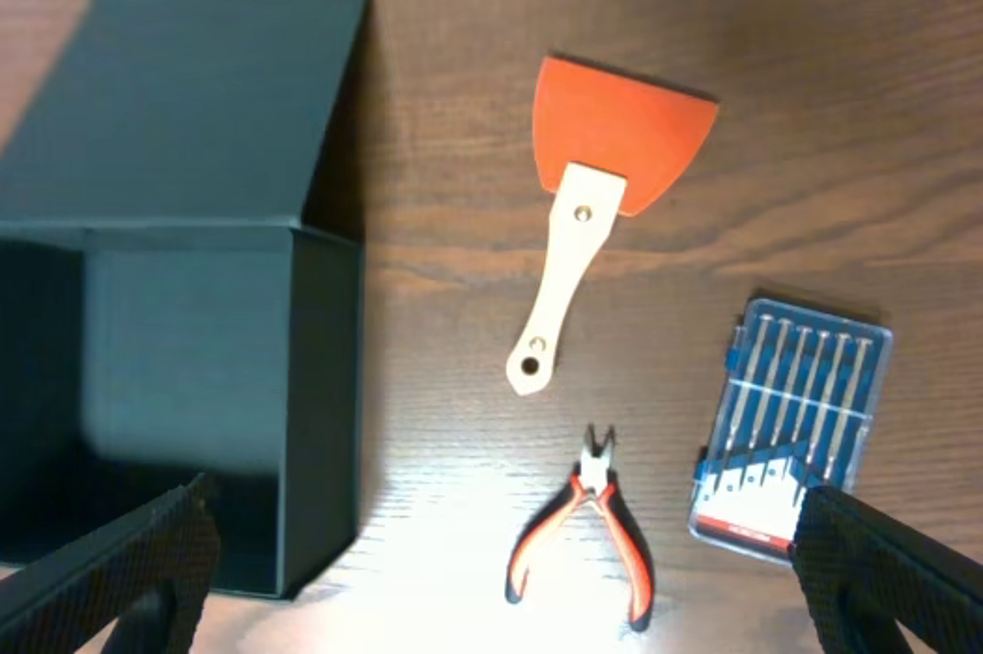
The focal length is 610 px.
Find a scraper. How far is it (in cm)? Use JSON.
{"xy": [623, 129], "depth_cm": 33.0}
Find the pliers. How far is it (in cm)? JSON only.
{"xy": [589, 486], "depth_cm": 34.1}
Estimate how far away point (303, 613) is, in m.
0.372
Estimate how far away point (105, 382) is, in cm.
39.5
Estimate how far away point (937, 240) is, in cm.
31.0
